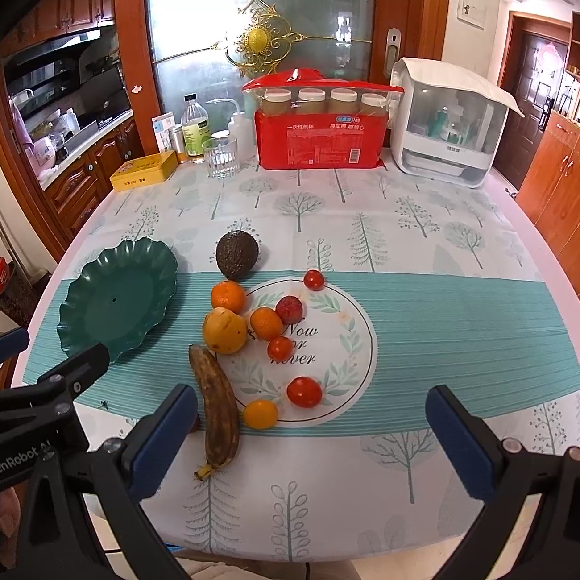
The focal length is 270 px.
If this photo were printed across a two-page spread, which page would the dark green plate near column 121, row 295 be on, right or left?
1: right 2: left
Answer: 2
With x growing to the right, is centre_x minus the dark green plate near column 121, row 295's x greater than zero?
1: yes 2: no
Answer: 1
